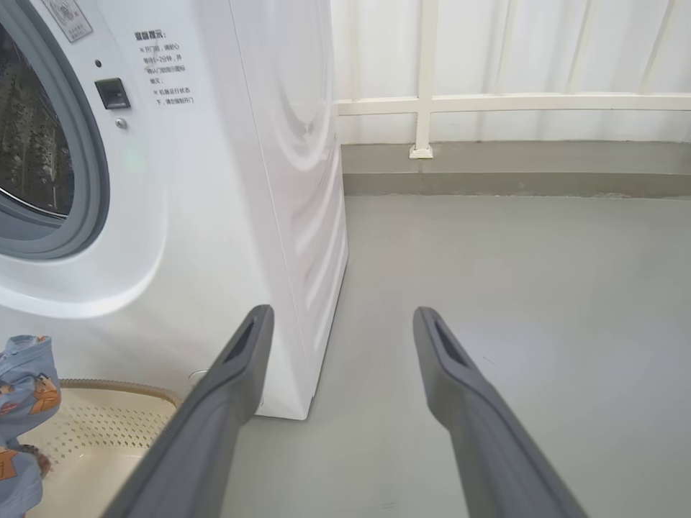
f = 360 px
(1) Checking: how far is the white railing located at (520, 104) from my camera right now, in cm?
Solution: Estimated at 95.6 centimeters.
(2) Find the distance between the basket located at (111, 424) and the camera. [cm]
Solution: Somewhere near 45.3 centimeters.
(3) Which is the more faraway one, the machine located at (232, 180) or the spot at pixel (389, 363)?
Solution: The spot at pixel (389, 363) lies farther out.
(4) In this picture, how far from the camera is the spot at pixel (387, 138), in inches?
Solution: It's about 43.8 inches away.
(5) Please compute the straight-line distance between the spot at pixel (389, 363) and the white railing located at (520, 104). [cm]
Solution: 79.9 centimeters
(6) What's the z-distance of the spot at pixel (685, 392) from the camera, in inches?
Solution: Roughly 19.6 inches.
